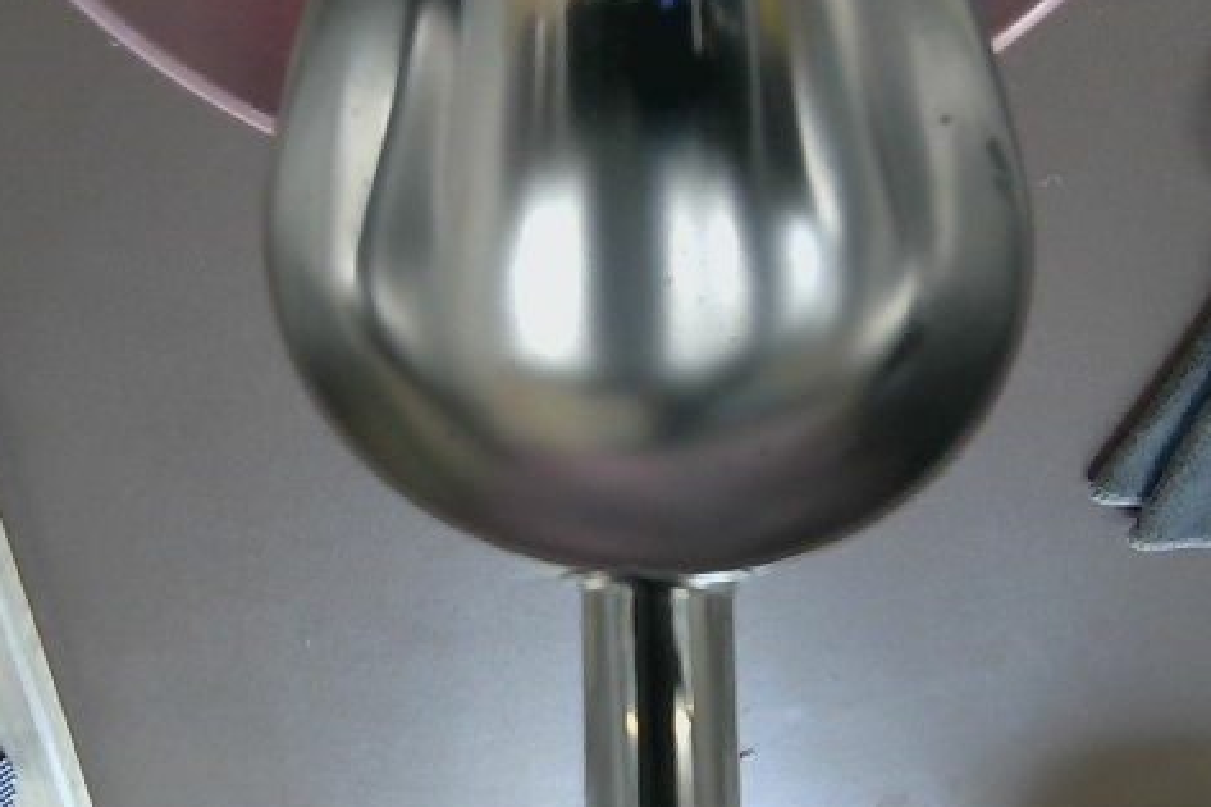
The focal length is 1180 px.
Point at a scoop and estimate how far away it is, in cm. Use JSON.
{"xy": [649, 216], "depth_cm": 11.0}
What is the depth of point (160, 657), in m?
0.43
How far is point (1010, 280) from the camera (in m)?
0.13
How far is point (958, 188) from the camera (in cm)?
12.1
